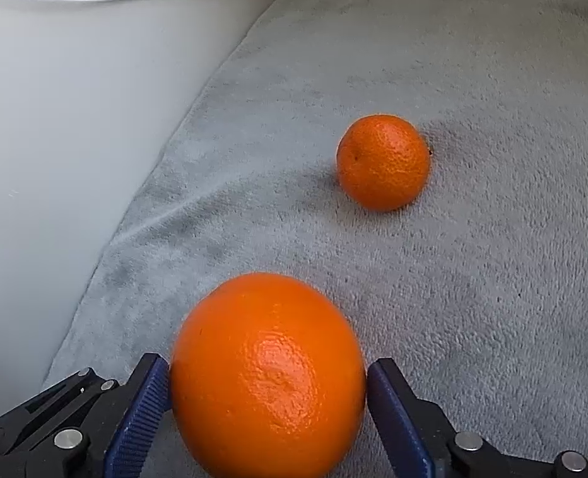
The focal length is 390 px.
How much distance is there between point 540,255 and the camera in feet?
0.373

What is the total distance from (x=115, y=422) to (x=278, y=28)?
0.245 m

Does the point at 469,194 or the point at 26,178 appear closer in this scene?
the point at 469,194

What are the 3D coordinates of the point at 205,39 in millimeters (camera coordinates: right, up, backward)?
(-59, 139, -239)

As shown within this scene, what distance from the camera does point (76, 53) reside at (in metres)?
0.187

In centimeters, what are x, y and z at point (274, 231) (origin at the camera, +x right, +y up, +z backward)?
(-0.9, 0.4, -17.6)

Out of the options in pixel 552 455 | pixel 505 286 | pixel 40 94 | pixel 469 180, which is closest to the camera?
pixel 552 455

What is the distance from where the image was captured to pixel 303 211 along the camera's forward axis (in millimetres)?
172

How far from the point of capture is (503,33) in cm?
14.8

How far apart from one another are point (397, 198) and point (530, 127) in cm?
6.5

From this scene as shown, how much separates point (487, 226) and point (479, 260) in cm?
1.3

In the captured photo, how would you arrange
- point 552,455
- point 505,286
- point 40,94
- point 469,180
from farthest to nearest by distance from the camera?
1. point 40,94
2. point 469,180
3. point 505,286
4. point 552,455

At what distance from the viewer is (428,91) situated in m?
0.160

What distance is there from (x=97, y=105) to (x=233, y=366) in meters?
0.196

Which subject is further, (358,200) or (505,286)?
(358,200)

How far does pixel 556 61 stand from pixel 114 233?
286mm

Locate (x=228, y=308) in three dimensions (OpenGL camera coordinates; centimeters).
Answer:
(-1.9, -2.0, -10.8)

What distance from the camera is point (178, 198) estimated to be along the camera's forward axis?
0.221m

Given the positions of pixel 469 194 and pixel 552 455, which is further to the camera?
pixel 469 194

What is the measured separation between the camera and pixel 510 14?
0.149 m

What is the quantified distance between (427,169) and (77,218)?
21.7cm

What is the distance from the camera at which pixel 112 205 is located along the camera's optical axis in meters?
0.249

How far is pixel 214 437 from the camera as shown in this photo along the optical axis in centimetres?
9.3
